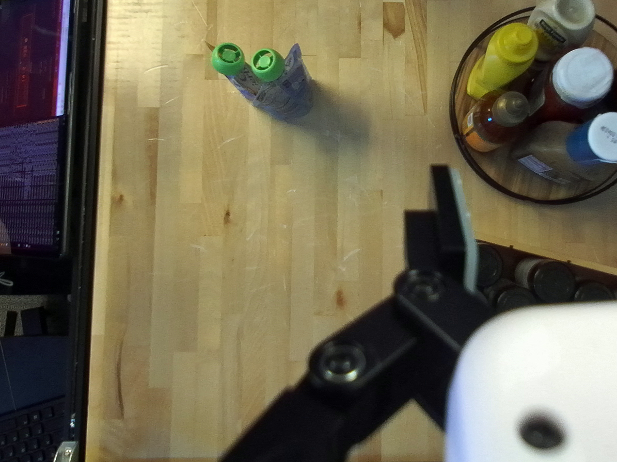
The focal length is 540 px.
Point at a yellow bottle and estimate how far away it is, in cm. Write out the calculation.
Position in the image: (511, 47)
Opposite edges: (485, 52), (520, 73)
Apparent span = √((520 - 485)² + (73 - 52)²) = 41 px
Real span ≈ 4.1 cm
Distance from the camera = focal length × real span / apparent span = 540 × 4.1 / 41 = 54.0 cm
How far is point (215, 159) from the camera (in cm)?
68.1
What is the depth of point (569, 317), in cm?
9.2
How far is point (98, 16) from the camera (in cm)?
68.7
